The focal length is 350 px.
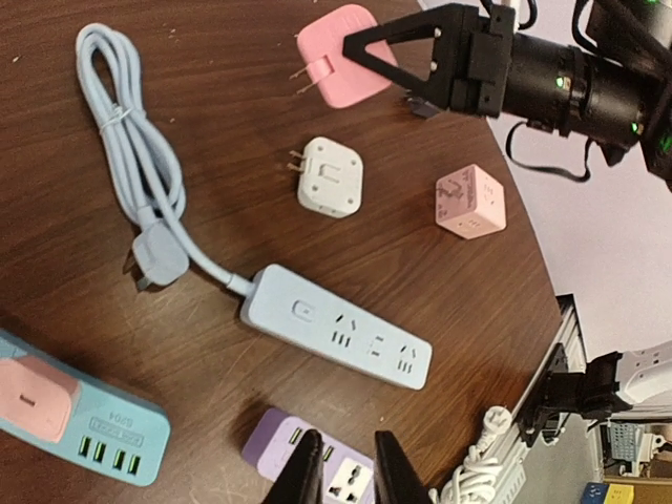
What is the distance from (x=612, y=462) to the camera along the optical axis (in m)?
0.713

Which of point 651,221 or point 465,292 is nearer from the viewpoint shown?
point 465,292

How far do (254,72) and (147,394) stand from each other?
28.4cm

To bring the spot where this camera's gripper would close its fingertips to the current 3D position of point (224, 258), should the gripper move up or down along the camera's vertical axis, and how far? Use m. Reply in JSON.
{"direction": "up", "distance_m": 0.056}

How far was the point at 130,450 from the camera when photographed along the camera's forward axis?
6.23 inches

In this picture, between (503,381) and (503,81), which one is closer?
(503,81)

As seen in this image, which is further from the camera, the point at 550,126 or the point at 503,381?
the point at 503,381

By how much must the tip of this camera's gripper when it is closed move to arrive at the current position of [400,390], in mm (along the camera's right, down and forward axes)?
(51, 68, 225)

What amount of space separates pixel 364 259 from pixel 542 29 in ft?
1.665

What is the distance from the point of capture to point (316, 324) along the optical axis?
0.820 feet

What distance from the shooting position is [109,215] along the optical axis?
0.203 m

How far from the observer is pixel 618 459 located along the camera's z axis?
701 millimetres

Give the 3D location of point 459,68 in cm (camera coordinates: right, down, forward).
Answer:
(6.4, -10.8, 17.1)

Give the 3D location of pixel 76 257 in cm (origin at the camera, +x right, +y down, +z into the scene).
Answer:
(-17.6, -0.3, 18.6)

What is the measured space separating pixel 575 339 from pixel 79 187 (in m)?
0.801

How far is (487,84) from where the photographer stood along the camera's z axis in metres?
0.161

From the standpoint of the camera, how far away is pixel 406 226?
0.365 m

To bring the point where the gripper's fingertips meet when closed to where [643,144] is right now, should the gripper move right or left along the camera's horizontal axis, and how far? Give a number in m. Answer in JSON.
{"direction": "right", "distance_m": 0.188}

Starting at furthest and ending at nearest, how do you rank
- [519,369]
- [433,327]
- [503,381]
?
[519,369] → [503,381] → [433,327]

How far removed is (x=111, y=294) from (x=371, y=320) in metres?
0.193

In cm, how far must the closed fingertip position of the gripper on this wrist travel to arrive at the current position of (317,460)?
1.6

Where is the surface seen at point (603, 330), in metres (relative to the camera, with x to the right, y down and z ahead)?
(0.534, 0.140, 0.590)

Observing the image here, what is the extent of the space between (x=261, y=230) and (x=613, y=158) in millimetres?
268

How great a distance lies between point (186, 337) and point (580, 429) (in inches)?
29.82

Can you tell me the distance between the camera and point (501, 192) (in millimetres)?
386

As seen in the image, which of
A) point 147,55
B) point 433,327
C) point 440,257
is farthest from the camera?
point 440,257

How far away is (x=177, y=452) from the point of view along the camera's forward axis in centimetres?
19.9
